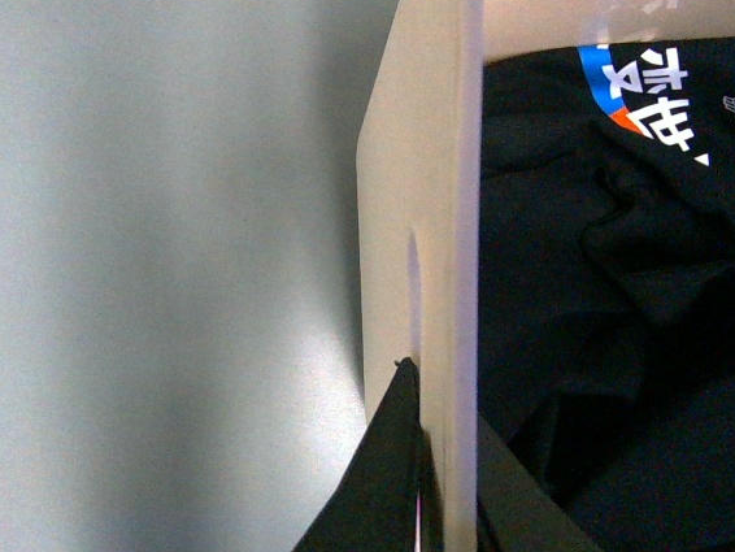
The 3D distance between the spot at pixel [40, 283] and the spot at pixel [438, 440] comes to 11 in.
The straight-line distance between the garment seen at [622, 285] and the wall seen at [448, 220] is 8 in.
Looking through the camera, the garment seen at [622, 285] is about 10 in away.
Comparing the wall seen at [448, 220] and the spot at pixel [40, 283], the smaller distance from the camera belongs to the wall seen at [448, 220].
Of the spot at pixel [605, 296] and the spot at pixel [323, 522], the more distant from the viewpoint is the spot at pixel [605, 296].
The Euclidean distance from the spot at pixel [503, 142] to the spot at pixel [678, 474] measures 6 in.
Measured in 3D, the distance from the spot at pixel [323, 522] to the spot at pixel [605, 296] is 9 in.
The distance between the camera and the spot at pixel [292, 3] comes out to 11 in.
